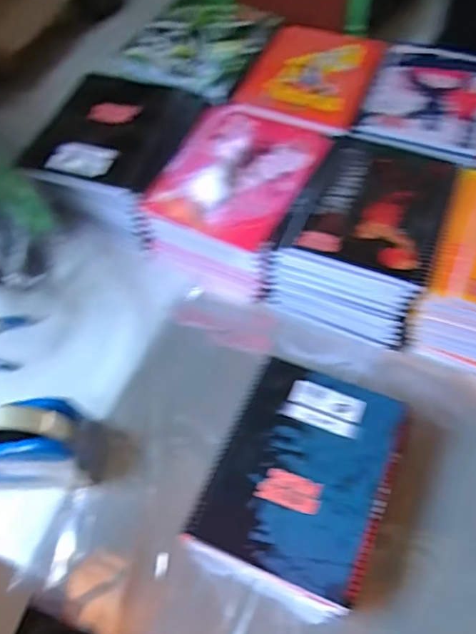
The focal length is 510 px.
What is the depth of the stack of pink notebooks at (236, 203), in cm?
63.4
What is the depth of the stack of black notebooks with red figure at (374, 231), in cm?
61.1
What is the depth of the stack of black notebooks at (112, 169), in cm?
67.8
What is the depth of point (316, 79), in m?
0.685
